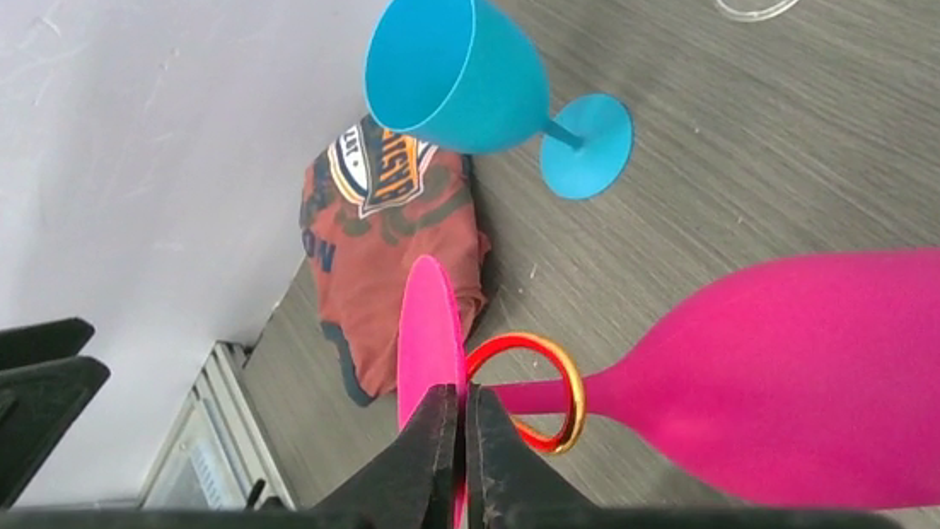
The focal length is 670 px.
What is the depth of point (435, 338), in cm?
16.6
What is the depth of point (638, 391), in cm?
17.5
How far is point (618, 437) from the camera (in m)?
0.42
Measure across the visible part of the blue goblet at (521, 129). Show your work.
True span ≈ 18.0 cm
Opposite edges: (381, 19), (600, 191)
Span in the image = √((600 - 381)² + (191 - 19)²) = 278 px
